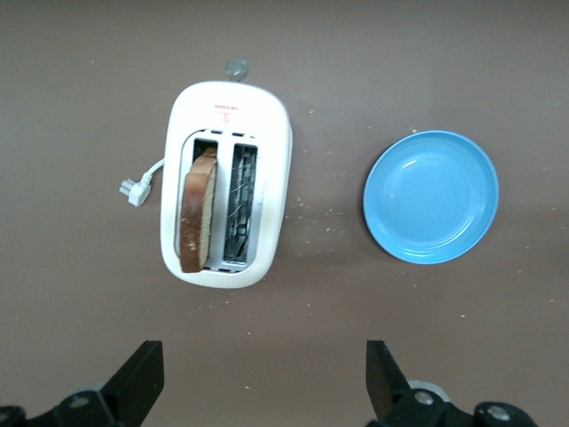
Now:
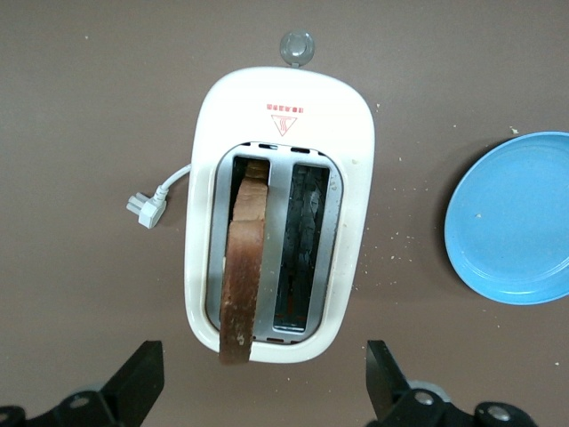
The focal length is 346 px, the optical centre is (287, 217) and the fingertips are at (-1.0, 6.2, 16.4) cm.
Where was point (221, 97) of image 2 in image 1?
[186, 101]
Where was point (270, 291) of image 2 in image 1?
[220, 233]
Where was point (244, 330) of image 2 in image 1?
[195, 239]
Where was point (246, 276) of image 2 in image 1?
[196, 204]
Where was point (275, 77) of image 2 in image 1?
[220, 87]
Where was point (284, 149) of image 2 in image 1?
[227, 134]
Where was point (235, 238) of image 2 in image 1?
[188, 181]
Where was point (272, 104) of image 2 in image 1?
[218, 105]
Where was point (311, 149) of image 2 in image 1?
[245, 134]
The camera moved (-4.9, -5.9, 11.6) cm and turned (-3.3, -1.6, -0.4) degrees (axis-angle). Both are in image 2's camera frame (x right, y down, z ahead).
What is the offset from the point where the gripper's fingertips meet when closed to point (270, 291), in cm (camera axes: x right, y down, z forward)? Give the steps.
Match in image 1: (220, 233)
Lens distortion: small
With the camera's turn undone = (220, 233) rotated by (3.3, 1.6, 0.4) degrees = (230, 213)
Parallax in y = 213 - 291 = -78 px
Pixels from centre = 213 - 217 = -4 px
Depth = (focal length * move down - pixels from centre * move ahead) / parallax = (346 * (-5.9) - (-4) * 11.6) / (-78) = (-2041.4 - (-46.4)) / (-78) = -1995 / (-78) = 25.6 cm
Right of the camera = (x - centre x) * depth / focal length = (270 - 287) * 25.6 / 346 = -1.3 cm
Down from the camera = (y - centre y) * depth / focal length = (291 - 217) * 25.6 / 346 = 5.5 cm
Offset = (right, down, depth) - fingertips = (-1.3, 5.5, 25.6) - (-1.0, 6.2, 16.4) = (-0.3, -0.7, 9.2) cm
Would closing now pinch that exact spot? no
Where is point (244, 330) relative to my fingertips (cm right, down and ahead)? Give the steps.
Match in image 1: (195, 239)
Lens distortion: small
With the camera's turn undone = (195, 239) rotated by (3.3, 1.6, 0.4) degrees = (205, 218)
Parallax in y = 218 - 330 = -112 px
Pixels from centre = 218 - 217 = 1 px
Depth = (focal length * move down - pixels from centre * move ahead) / parallax = (346 * (-5.9) - 1 * 11.6) / (-112) = (-2041.4 - 11.6) / (-112) = -2053 / (-112) = 18.3 cm
Right of the camera = (x - centre x) * depth / focal length = (244 - 287) * 18.3 / 346 = -2.3 cm
Down from the camera = (y - centre y) * depth / focal length = (330 - 217) * 18.3 / 346 = 6.0 cm
Offset = (right, down, depth) - fingertips = (-2.3, 6.0, 18.3) - (-1.0, 6.2, 16.4) = (-1.3, -0.2, 1.9) cm
Would closing now pinch that exact spot? no
